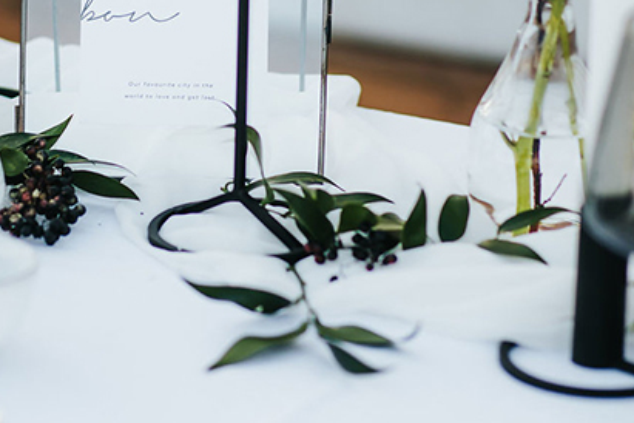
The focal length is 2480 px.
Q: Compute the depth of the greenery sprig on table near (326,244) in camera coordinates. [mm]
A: 1259 mm.
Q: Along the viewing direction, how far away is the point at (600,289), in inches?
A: Looks like 45.4 in.
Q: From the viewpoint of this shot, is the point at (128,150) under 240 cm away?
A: Yes
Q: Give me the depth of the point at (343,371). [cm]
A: Around 116.4 cm.
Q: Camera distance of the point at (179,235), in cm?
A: That's 128.6 cm.
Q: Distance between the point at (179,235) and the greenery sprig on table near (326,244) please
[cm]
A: It's about 7.9 cm.
